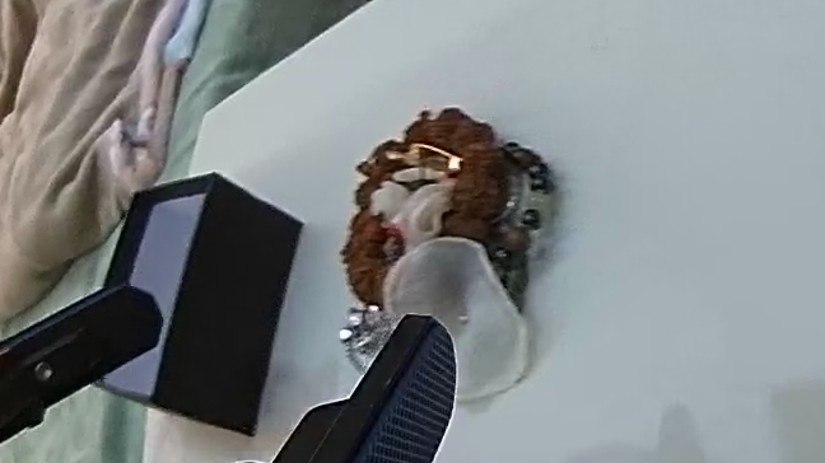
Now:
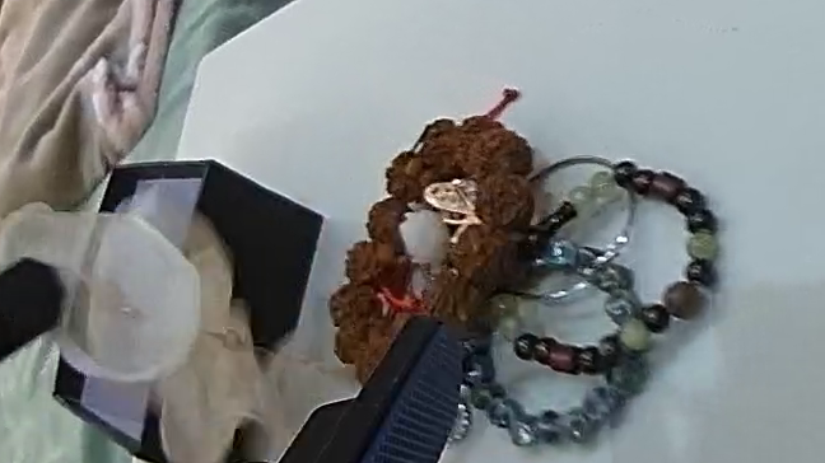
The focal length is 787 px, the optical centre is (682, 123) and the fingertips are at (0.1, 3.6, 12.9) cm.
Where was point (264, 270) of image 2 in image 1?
[256, 266]
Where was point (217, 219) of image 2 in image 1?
[216, 231]
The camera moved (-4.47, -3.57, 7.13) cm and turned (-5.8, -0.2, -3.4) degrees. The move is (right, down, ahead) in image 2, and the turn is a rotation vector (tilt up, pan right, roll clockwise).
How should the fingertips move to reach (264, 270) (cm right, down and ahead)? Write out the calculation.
In image 1: (256, 266)
Lens distortion: large, but it has little effect on this depth
With the camera's turn undone = (256, 266) rotated by (5.8, 0.2, 3.4) degrees = (259, 160)
Parallax in y = 160 - 270 = -110 px
Pixels from centre = 160 - 123 = 37 px
Depth = (focal length * move down - pixels from centre * move ahead) / parallax = (787 * (-3.57) - 37 * 7.13) / (-110) = (-2809.59 - 263.81) / (-110) = -3073.4 / (-110) = 27.9 cm
Right of the camera ~ -16.7 cm
Down from the camera ~ 5.9 cm
From the fingertips = (right, down, depth) - fingertips = (-16.7, 5.9, 27.9) - (0.1, 3.6, 12.9) = (-16.8, 2.3, 15.0) cm
Between the fingers? no
